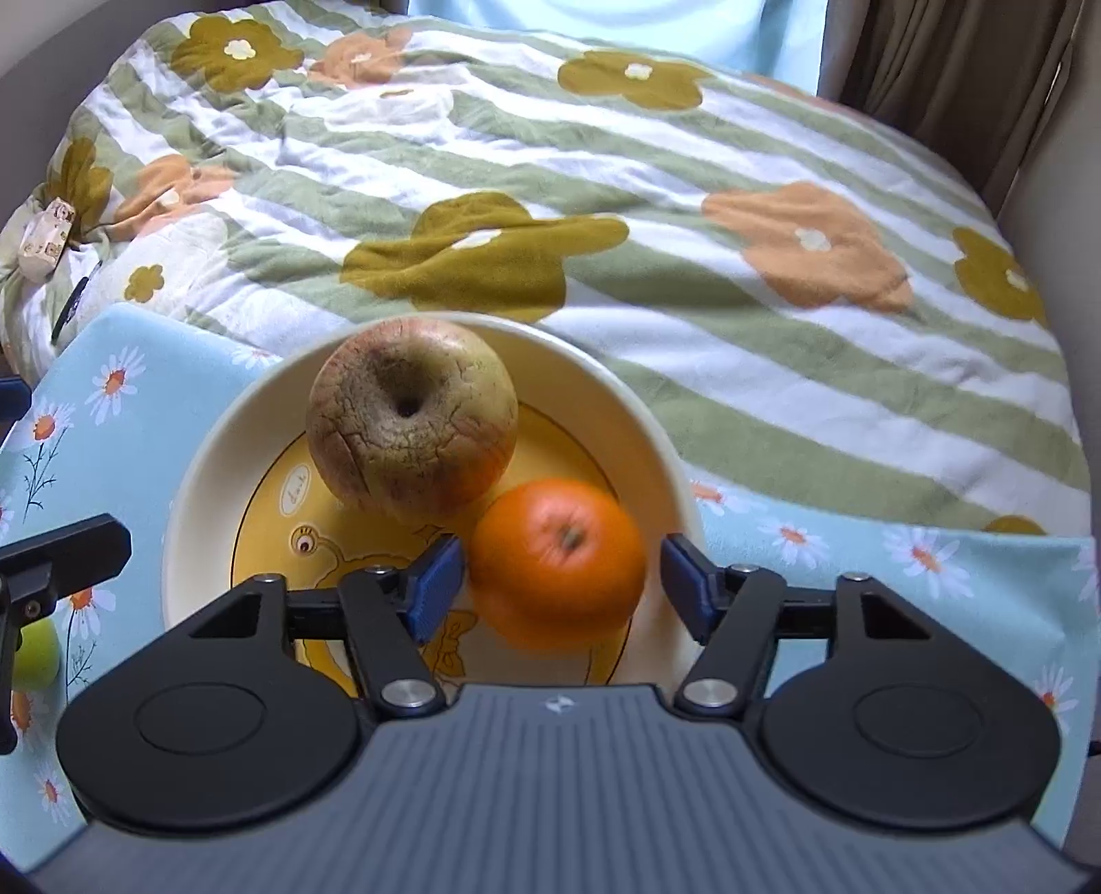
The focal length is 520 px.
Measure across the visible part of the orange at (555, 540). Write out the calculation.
Physical span ≈ 5.3 cm
Endpoints: (553, 478), (561, 647)
Apparent span = √((561 − 553)² + (647 − 478)²) = 169 px
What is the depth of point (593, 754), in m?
0.05
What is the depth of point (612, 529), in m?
0.15
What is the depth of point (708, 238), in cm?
53.1
